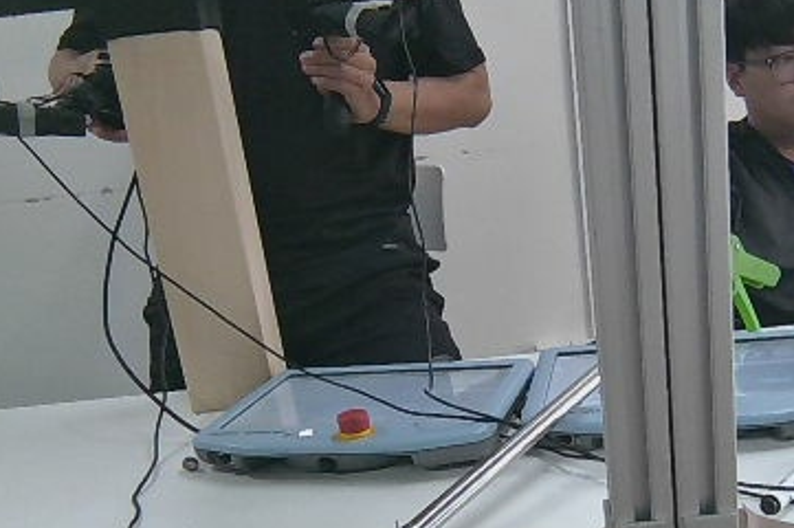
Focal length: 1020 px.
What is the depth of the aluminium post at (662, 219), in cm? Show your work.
Real size ≈ 6.2 cm
Edges: (588, 223), (728, 216)
Size in the image = √((728 − 588)² + (223 − 216)²) = 140 px
Distance = focal length × real size ÷ size in the image = 1020 × 6.2 ÷ 140 = 45.2 cm
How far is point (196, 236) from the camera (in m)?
1.088
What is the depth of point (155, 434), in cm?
107.5
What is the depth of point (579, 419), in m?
0.916
